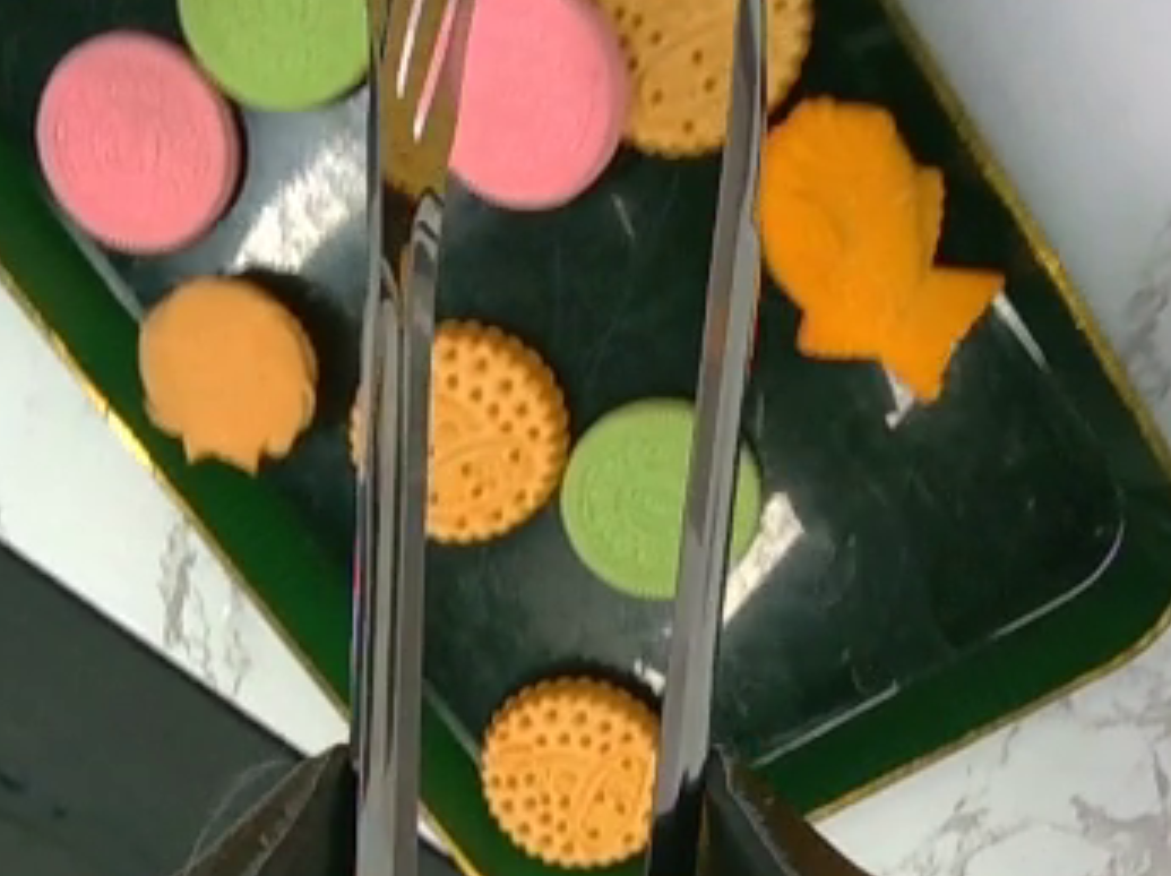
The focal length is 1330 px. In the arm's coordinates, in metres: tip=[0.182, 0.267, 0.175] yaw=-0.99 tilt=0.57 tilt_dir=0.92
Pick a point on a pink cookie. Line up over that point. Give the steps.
Pink cookie: pixel (537, 86)
Where the gripper would land: (667, 476)
Error right in the picture ~ -0.026 m
Error up in the picture ~ 0.079 m
Picture right, in the arm's axes = (cos(yaw), sin(yaw)) = (cos(-0.99), sin(-0.99)) = (0.549, -0.836)
Picture up, in the arm's axes = (-sin(yaw), cos(yaw)) = (0.836, 0.549)
Move = error right * picture right + error up * picture up = -0.026 * (0.549, -0.836) + 0.079 * (0.836, 0.549) = (0.052, 0.065) m
Goal = tip + move = (0.182, 0.267) + (0.052, 0.065) = (0.234, 0.332) m
Length of the move = sqrt(0.052**2 + 0.065**2) = 0.083 m
Lined up before moving (within 0.02 m)? 0.083 >= 0.02, so no
